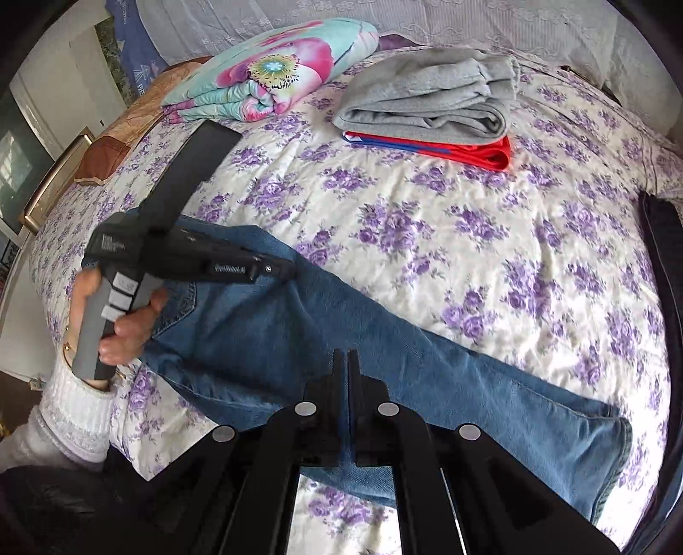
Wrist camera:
**Question:** What depth does the camera see point <234, 424> at (centimeters)? Round it.
**Answer:** 18 centimetres

**Question:** What depth does the camera see point <321, 391> at (centimeters)? Round it.
**Answer:** 9 centimetres

**Question:** Quick one: depth of point <424, 114> (centimeters)? Round it.
**Answer:** 26 centimetres

